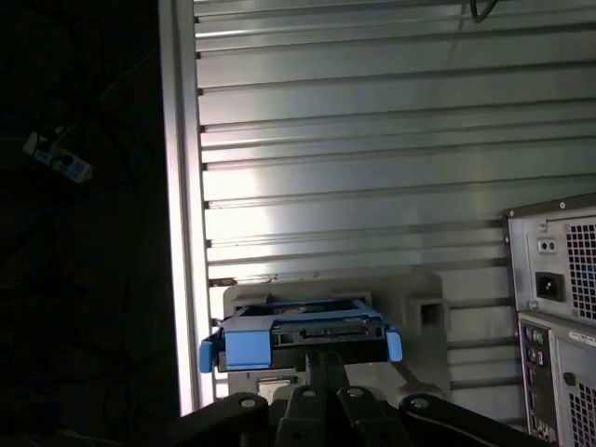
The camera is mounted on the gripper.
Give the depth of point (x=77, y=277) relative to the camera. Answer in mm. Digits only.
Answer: 1195
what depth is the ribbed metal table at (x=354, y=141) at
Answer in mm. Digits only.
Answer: 380
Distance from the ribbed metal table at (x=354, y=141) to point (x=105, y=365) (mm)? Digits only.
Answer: 1185
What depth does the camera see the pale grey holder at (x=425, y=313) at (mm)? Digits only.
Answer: 349
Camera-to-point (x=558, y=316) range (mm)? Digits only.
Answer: 320
